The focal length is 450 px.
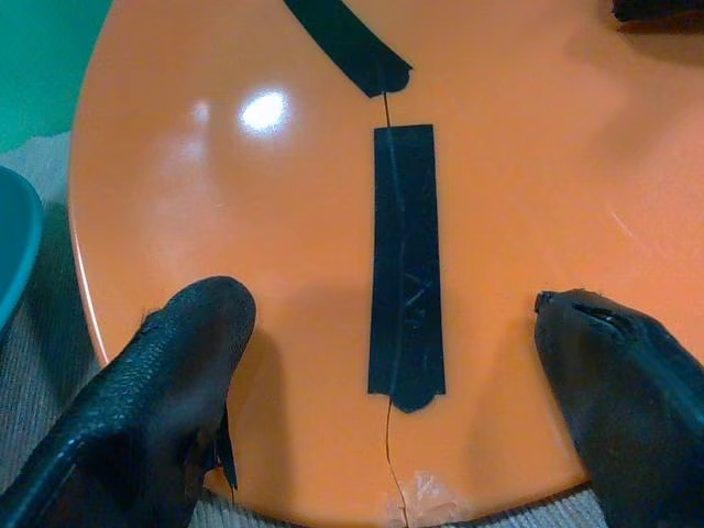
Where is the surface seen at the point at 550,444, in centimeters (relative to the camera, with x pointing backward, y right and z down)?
(-9.0, 4.0, 3.7)

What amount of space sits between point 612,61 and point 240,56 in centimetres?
11.3

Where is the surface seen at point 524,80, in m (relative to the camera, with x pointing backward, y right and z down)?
(-0.130, 0.049, -0.053)

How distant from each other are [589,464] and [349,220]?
0.08 meters

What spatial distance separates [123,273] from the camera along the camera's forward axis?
0.12 metres

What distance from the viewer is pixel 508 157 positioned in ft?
0.40

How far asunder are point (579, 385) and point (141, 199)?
0.402 feet

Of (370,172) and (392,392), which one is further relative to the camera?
(370,172)

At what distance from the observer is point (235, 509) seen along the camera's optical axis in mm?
93

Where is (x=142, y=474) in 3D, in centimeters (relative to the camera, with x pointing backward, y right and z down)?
(-6.1, -2.9, 2.9)

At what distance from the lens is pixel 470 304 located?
0.11 metres

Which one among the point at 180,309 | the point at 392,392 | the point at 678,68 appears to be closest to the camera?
the point at 180,309

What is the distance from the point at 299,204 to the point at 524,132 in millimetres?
66

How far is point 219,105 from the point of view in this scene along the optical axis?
143mm

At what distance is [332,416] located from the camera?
10.0cm

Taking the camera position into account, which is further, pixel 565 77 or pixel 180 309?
pixel 565 77

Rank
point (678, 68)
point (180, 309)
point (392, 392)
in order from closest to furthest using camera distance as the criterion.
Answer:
point (180, 309) → point (392, 392) → point (678, 68)

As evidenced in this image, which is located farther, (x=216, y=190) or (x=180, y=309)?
(x=216, y=190)

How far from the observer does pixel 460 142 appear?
4.98 inches

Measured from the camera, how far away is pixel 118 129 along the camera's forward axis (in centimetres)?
14.1

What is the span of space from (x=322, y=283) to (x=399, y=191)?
0.03m

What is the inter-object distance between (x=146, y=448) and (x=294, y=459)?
41 millimetres

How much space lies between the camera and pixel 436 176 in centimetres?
12.3
